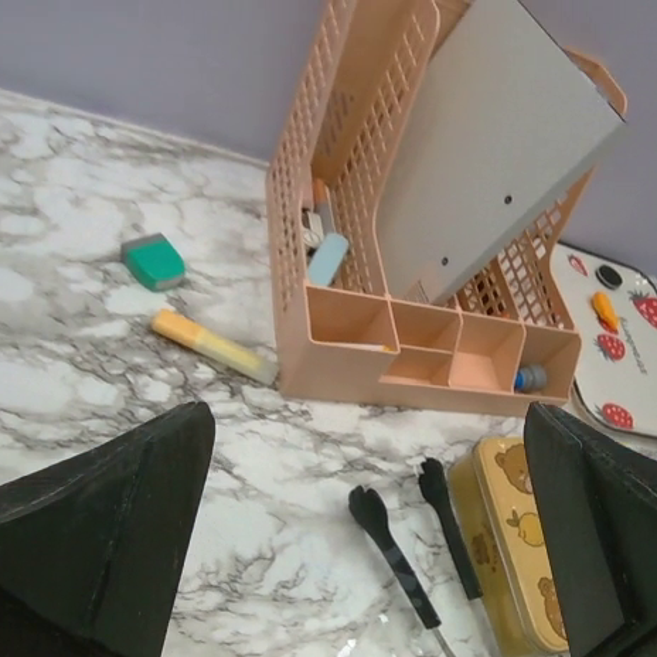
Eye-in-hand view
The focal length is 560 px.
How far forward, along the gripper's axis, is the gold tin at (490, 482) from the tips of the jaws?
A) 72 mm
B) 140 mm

B)

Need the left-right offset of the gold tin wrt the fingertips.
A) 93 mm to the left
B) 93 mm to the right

B)

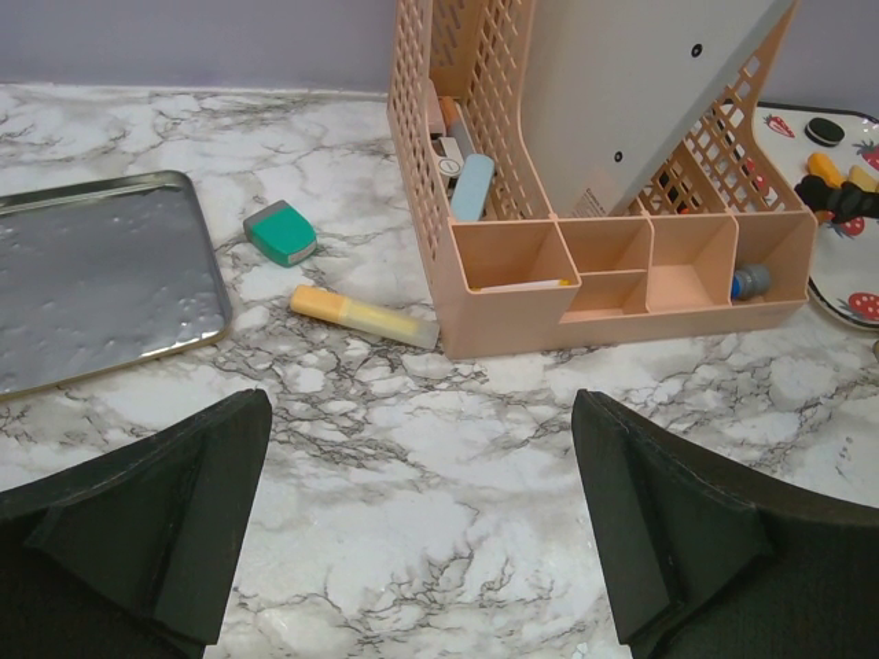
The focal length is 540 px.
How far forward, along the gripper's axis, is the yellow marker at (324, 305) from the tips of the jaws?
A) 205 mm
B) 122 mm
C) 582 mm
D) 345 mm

A)

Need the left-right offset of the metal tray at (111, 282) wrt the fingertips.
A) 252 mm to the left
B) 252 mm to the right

A)

